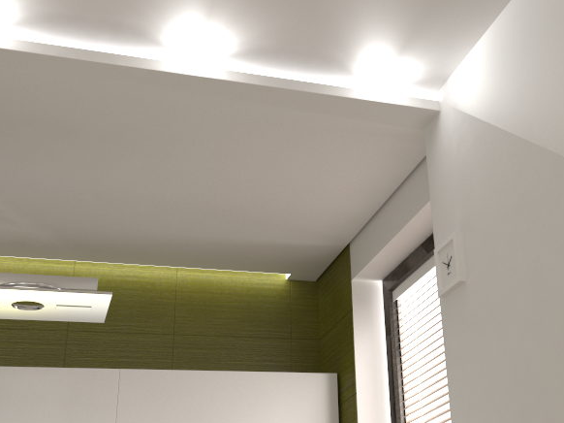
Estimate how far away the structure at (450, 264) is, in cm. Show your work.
Endpoints: (460, 231), (440, 296)
Real span ≈ 23.9 cm
Span in the image = sqrt((460 - 440)^2 + (296 - 231)^2) = 68 px
Focal length ≈ 860 px
Distance from the camera = focal length * real span / span in the image = 860 * 23.9 / 68 = 302.3 cm
